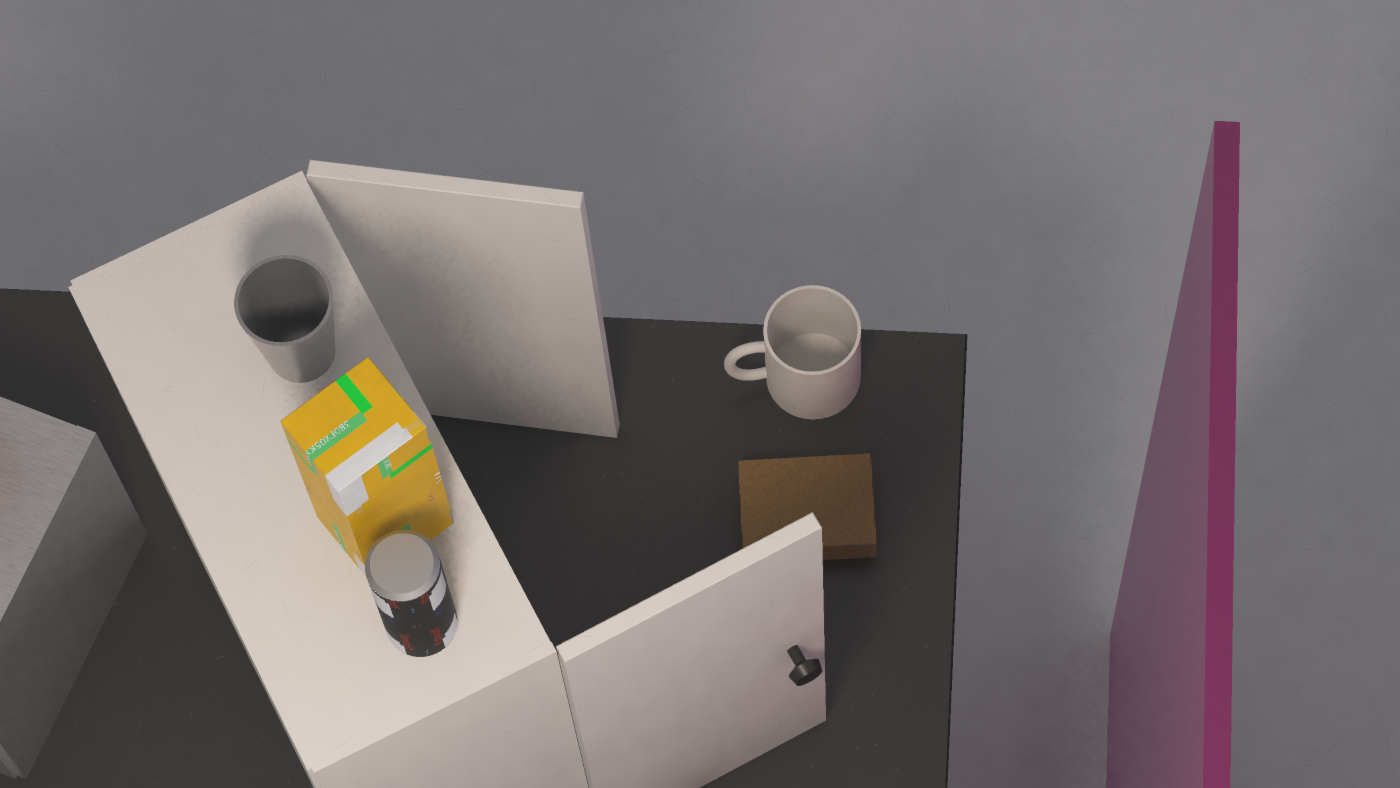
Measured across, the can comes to 0.05 m.
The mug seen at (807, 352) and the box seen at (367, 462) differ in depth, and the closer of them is the box.
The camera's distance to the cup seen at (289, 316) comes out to 2.80 m.
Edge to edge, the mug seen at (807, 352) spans 0.11 m.
